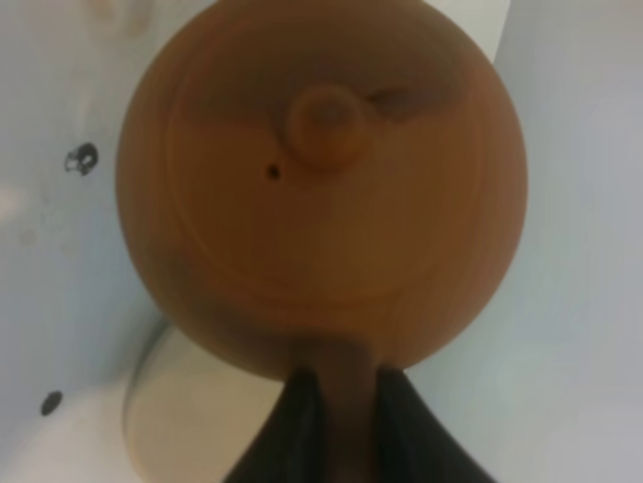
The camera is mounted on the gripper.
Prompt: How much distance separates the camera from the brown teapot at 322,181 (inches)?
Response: It's roughly 5.1 in from the lens.

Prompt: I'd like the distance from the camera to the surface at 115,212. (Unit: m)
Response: It's roughly 0.211 m from the lens.

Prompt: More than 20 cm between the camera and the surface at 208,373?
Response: Yes

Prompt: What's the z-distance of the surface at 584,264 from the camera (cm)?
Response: Roughly 39.6 cm from the viewpoint.

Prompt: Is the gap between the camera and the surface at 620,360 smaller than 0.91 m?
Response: Yes

